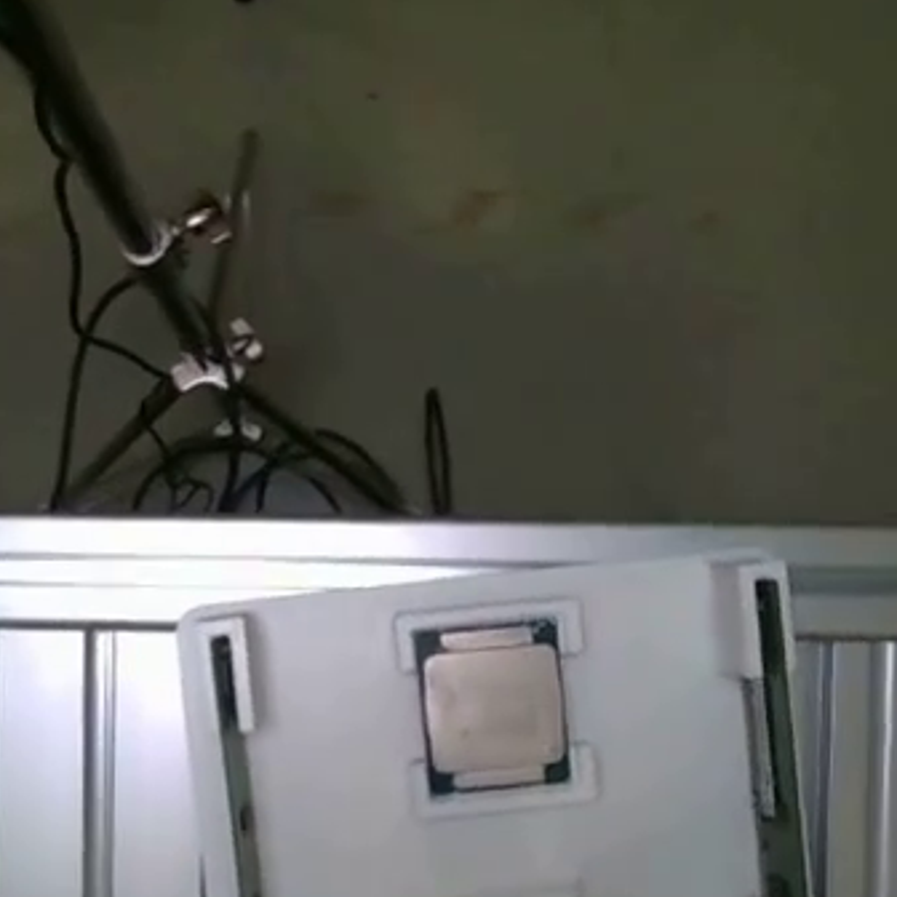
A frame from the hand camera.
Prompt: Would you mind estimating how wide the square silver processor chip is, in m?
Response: 0.042

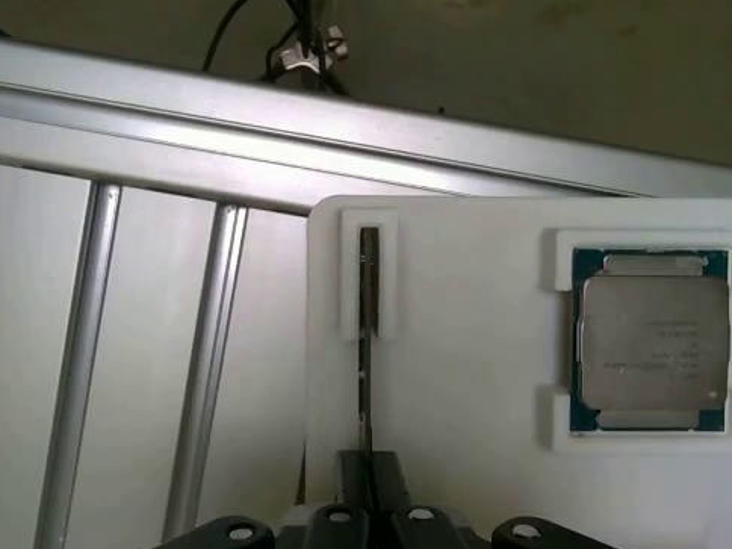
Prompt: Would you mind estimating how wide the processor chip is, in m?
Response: 0.044

